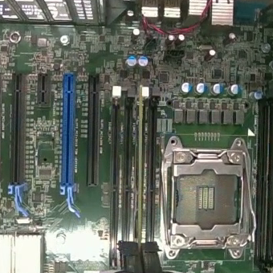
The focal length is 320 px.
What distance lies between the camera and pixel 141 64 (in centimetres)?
25.8

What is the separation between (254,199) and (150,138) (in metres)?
0.104

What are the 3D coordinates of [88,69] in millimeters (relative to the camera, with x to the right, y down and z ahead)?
(-41, -56, 263)

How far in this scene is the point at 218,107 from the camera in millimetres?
272

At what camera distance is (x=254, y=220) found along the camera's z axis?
269mm

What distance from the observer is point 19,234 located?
25.8cm

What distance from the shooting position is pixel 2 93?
257mm

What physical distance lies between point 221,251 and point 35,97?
20.5cm

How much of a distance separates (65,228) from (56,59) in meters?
0.141

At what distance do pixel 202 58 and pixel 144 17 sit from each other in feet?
0.199

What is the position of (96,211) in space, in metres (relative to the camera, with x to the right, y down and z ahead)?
(-0.033, 0.063, 0.265)

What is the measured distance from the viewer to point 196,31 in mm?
270

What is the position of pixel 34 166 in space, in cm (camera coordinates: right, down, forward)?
(-8.5, 2.5, 26.0)

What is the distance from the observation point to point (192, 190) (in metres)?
0.269

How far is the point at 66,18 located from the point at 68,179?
0.424 feet

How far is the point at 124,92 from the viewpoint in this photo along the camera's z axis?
263mm

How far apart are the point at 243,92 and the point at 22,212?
207 millimetres

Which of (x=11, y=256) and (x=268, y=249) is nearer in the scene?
(x=11, y=256)

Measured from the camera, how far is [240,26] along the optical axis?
0.899 ft
